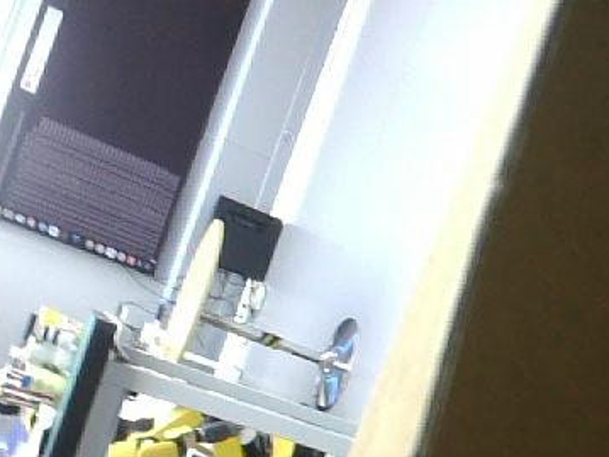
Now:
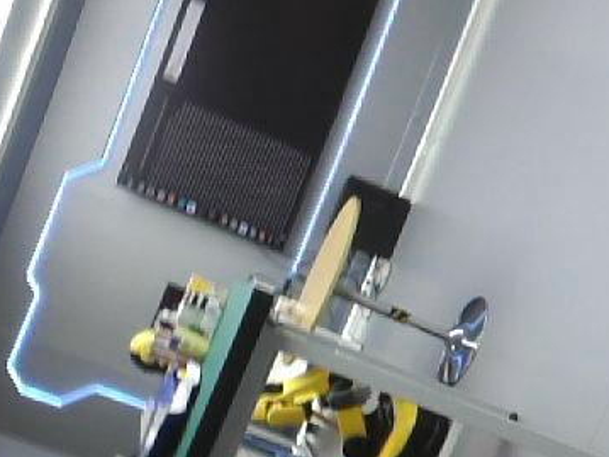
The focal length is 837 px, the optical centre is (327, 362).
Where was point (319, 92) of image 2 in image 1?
[183, 114]
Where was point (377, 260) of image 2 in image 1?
[251, 283]
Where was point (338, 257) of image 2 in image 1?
[202, 283]
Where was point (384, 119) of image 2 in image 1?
[251, 140]
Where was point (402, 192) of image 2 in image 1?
[274, 212]
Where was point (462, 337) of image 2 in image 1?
[334, 359]
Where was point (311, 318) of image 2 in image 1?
[178, 348]
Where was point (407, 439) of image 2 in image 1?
out of view
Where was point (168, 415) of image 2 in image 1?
out of view
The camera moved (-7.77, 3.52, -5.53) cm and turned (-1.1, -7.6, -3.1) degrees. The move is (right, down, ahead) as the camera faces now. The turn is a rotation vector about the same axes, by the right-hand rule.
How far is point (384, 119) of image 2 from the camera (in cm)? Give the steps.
In image 1: (251, 140)
Lens distortion: small
Corrected for the turn = (251, 140) rotated by (1.1, 7.6, 3.1) degrees = (375, 122)
Shift in x = 375 - 384 = -9 px, too small to triangulate
Depth by eye ≈ 700.2 cm
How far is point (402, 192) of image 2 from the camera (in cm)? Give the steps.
In image 1: (274, 212)
Lens distortion: small
Corrected for the turn = (274, 212) rotated by (1.1, 7.6, 3.1) degrees = (394, 196)
Shift in x = 394 - 402 = -8 px, too small to triangulate
Depth by eye ≈ 706.1 cm
